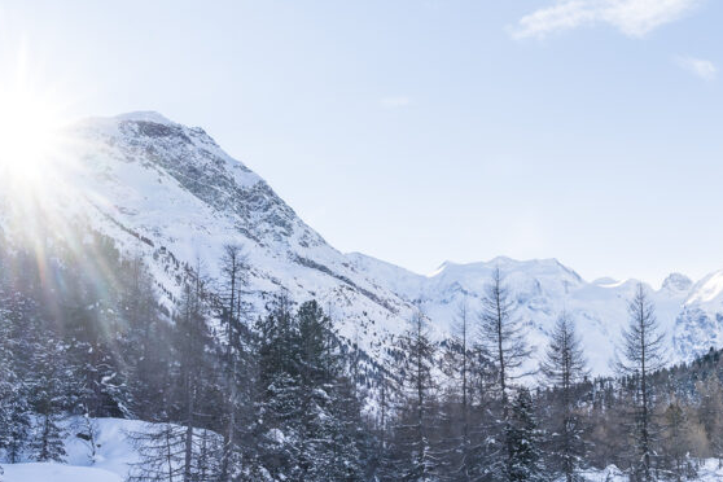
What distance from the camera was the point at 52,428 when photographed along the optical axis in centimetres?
5787

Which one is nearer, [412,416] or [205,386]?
[205,386]

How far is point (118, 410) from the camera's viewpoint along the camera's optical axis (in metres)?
73.1

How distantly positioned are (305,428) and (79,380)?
42.8m

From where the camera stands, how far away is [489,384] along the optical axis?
121ft

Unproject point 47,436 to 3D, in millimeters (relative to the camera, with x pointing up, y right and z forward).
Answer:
(-14623, -22363, 55544)

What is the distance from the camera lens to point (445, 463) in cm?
4048

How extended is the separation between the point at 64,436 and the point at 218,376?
3627 centimetres

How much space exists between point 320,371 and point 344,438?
32.7 feet

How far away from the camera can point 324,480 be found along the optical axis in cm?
4167

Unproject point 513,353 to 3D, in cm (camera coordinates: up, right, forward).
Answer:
(-622, 839, 3695)

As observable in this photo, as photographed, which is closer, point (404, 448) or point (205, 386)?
point (205, 386)

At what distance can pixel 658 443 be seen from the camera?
36161 mm

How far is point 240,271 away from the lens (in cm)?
3004

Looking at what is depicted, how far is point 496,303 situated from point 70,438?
135ft

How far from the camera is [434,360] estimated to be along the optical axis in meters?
41.9

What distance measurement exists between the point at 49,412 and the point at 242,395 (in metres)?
34.6

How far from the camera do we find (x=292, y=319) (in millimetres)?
38681

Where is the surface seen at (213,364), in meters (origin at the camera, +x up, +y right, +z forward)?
(-7.59, -8.49, 43.61)

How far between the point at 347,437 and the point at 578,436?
54.1 feet
